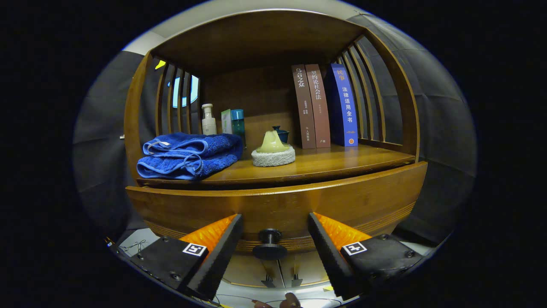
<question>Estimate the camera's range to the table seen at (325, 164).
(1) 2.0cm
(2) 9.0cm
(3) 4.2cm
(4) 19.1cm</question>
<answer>(4)</answer>
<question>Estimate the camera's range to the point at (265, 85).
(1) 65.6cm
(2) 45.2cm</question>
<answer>(2)</answer>
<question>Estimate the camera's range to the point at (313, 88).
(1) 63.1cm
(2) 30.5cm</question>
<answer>(2)</answer>
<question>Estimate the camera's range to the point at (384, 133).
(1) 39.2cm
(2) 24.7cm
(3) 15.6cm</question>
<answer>(2)</answer>
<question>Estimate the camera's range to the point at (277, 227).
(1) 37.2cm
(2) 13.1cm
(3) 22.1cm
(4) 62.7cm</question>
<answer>(2)</answer>
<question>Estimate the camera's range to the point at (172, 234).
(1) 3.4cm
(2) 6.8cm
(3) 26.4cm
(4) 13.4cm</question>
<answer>(4)</answer>
